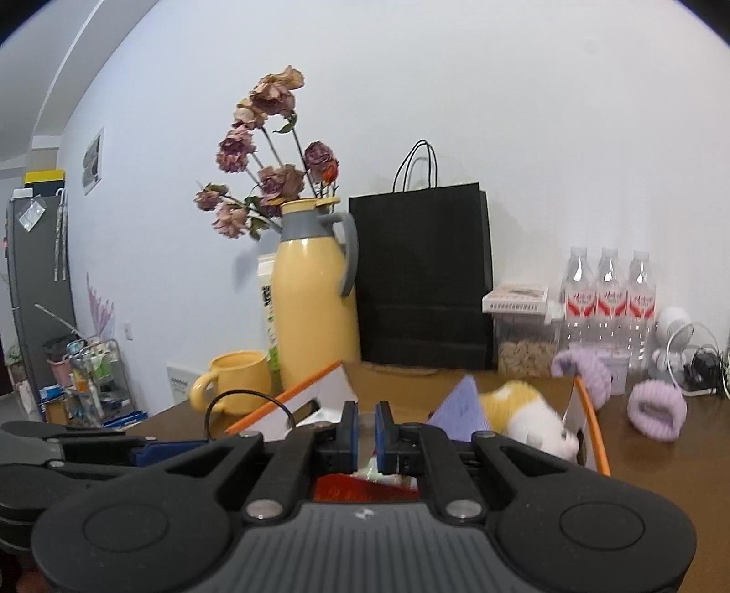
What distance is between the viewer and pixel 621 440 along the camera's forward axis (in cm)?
30.6

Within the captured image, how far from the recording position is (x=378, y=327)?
618 millimetres

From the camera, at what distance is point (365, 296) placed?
0.621 meters

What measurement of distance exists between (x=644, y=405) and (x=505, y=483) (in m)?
0.402

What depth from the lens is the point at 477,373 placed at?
398 millimetres

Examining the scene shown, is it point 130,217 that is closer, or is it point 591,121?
point 591,121

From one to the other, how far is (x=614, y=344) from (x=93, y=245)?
227.2 centimetres

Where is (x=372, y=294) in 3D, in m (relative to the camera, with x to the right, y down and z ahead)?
(0.012, -0.062, 0.613)

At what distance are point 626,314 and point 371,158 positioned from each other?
0.580 metres

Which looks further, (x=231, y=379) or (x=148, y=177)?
(x=148, y=177)

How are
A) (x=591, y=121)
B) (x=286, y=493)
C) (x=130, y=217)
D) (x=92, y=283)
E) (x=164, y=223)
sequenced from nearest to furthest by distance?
(x=286, y=493) < (x=591, y=121) < (x=164, y=223) < (x=130, y=217) < (x=92, y=283)

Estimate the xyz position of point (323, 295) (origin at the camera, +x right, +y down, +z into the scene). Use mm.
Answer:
(-62, -49, 491)

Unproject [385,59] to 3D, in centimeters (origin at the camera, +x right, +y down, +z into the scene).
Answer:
(4.2, -58.9, 56.9)

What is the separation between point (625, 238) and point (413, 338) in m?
0.440

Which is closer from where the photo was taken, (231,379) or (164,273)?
(231,379)

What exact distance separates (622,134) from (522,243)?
310 millimetres

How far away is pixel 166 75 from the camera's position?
89.9cm

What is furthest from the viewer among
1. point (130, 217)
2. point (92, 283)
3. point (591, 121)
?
point (92, 283)

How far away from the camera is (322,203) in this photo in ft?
1.569

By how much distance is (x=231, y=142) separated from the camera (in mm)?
485

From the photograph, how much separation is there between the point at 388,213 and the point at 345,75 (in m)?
0.393

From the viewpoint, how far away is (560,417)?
360 millimetres

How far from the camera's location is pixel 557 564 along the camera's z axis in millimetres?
37
